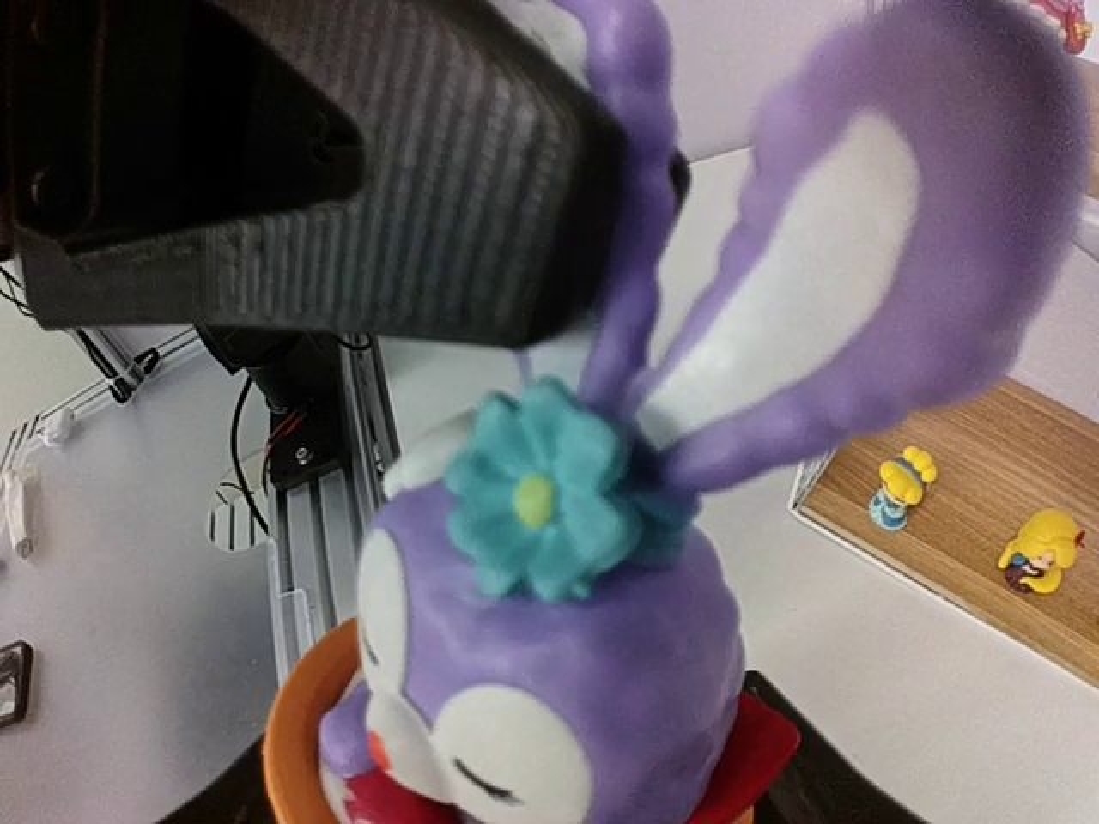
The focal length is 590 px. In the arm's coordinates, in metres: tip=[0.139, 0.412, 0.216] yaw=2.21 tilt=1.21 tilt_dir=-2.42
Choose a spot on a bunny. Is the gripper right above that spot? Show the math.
Bunny: at (552, 648)
Spot straight below the gripper: (533, 713)
Error right in the image: about 0.013 m
Error up in the image: about -0.006 m (measured parallel to the ground, though from here the point appears above the landing spot)
Image right, in the arm's axes = (cos(yaw), sin(yaw)) = (cos(2.21), sin(2.21)) = (-0.597, 0.803)
Image up, in the arm's axes = (-sin(yaw), cos(yaw)) = (-0.803, -0.597)
Move = error right * image right + error up * image up = 0.013 * (-0.597, 0.803) + (-0.006) * (-0.803, -0.597) = (-0.003, 0.014) m
New position = tip + move = (0.139, 0.412) + (-0.003, 0.014) = (0.136, 0.426) m
Distance to move = sqrt((-0.003)^2 + 0.014^2) = 0.014 m
Lined up (within 0.02 m)? 0.014 < 0.02, so yes
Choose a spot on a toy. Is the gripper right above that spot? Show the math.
Toy: at (910, 472)
Spot straight below the gripper: (533, 713)
Error right in the image: about 0.169 m
Error up in the image: about 0.132 m
Image right, in the arm's axes = (cos(yaw), sin(yaw)) = (cos(2.21), sin(2.21)) = (-0.597, 0.803)
Image up, in the arm's axes = (-sin(yaw), cos(yaw)) = (-0.803, -0.597)
Move = error right * image right + error up * image up = 0.169 * (-0.597, 0.803) + 0.132 * (-0.803, -0.597) = (-0.207, 0.057) m
New position = tip + move = (0.139, 0.412) + (-0.207, 0.057) = (-0.068, 0.469) m
Distance to move = sqrt((-0.207)^2 + 0.057^2) = 0.215 m
Lined up (within 0.02 m)? 0.215 >= 0.02, so no
